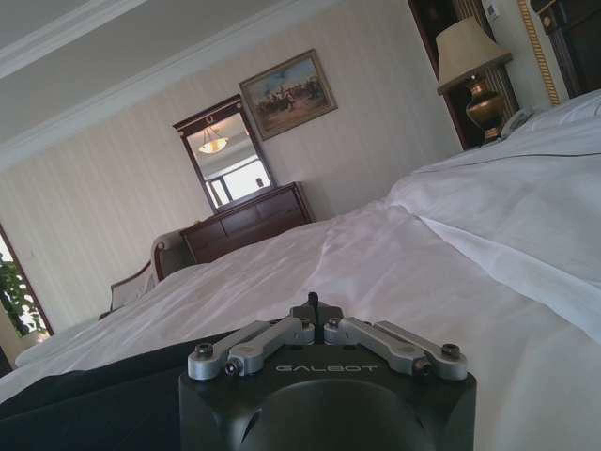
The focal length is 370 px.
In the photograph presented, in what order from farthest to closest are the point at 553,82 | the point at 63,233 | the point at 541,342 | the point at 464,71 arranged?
the point at 63,233, the point at 464,71, the point at 553,82, the point at 541,342

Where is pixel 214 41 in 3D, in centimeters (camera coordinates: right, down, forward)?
(-79.1, -181.6, 356.2)

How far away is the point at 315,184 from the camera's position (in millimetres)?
3674

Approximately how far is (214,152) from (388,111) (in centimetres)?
175.1

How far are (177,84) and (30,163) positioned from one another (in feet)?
6.095

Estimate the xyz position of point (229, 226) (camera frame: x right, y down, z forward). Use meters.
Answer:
(-0.598, -0.012, 3.327)

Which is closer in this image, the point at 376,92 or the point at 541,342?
the point at 541,342

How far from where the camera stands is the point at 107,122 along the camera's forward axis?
12.465 feet

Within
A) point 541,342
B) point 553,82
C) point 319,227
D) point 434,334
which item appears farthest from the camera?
point 553,82

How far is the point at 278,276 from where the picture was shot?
0.784m

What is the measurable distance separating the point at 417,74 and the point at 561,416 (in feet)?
12.224

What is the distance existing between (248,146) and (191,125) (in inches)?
23.75

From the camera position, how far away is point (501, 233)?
37.3cm

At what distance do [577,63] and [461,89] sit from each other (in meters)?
1.738

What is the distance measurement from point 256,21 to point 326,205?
1901mm

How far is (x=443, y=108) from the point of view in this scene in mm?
3443

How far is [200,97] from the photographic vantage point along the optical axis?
3.675 m

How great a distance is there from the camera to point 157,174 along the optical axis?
12.524 feet

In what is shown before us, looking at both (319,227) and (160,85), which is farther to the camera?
(160,85)

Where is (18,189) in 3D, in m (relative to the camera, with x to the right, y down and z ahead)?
(-3.031, -0.425, 3.985)

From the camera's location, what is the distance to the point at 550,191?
38.5 cm

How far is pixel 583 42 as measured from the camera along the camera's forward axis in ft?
5.148
